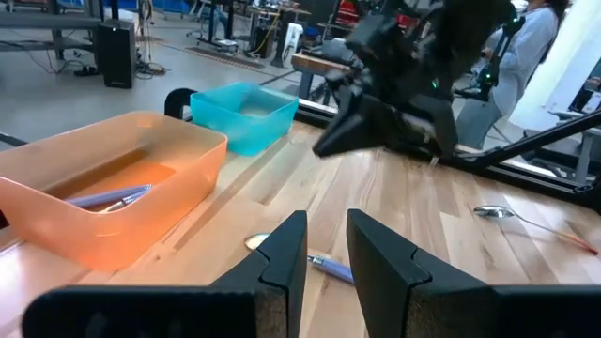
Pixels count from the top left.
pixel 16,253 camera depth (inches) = 9.6
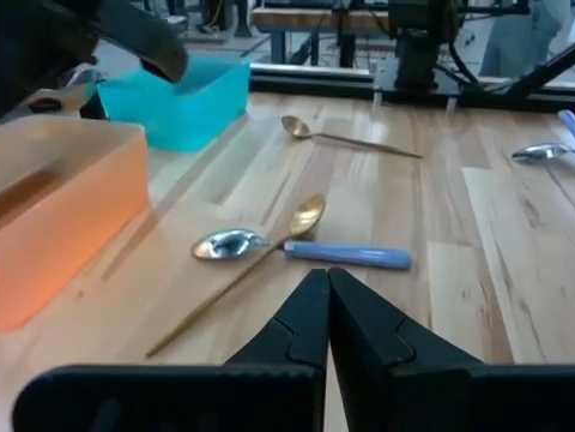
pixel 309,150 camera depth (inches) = 17.8
